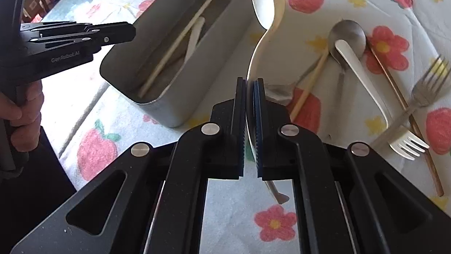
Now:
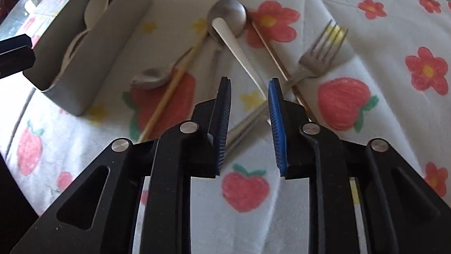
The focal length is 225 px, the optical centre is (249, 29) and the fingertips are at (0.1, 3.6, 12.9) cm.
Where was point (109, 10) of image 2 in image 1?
[224, 17]
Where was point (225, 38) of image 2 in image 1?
[350, 62]
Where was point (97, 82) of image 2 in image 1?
[202, 92]
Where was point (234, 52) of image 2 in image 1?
[360, 77]
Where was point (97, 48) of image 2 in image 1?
[205, 56]
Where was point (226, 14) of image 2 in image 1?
[350, 37]
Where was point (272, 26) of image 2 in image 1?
[386, 53]
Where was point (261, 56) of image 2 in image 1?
[380, 83]
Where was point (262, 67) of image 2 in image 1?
[383, 94]
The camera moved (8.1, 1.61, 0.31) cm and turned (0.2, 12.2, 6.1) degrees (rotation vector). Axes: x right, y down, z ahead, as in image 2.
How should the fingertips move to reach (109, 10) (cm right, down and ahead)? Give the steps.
In image 1: (224, 17)
Lens distortion: too large to triangulate
Estimated depth ≈ 22.1 cm
Right of the camera ≈ -16.0 cm
Down from the camera ≈ -2.2 cm
Offset = (right, down, depth) - fingertips = (-16.0, -2.2, 22.1) - (0.1, 3.6, 12.9) = (-16.1, -5.8, 9.2) cm
Is that point where the fingertips would close? no
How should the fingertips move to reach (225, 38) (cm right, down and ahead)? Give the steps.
In image 1: (350, 62)
Lens distortion: too large to triangulate
Estimated depth ≈ 22.0 cm
Right of the camera = (x - centre x) · depth / focal length = (225 - 249) · 22.0 / 225 = -2.3 cm
Down from the camera = (y - centre y) · depth / focal length = (38 - 29) · 22.0 / 225 = 0.9 cm
Offset = (right, down, depth) - fingertips = (-2.3, 0.9, 22.0) - (0.1, 3.6, 12.9) = (-2.4, -2.7, 9.1) cm
Is that point where the fingertips would close? no
